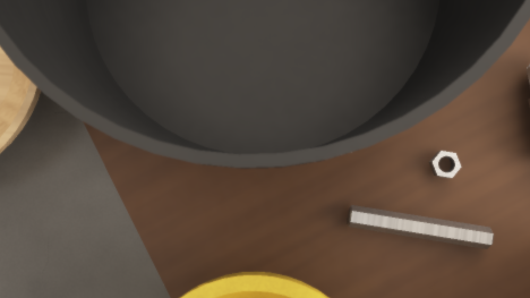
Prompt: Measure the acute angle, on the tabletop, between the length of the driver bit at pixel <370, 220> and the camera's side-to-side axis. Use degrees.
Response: 9 degrees

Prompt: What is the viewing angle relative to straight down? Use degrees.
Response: 3 degrees

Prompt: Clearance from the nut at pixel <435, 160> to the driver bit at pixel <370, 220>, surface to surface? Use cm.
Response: 1.6 centimeters

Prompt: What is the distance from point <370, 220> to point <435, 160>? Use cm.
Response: 3.4 centimeters

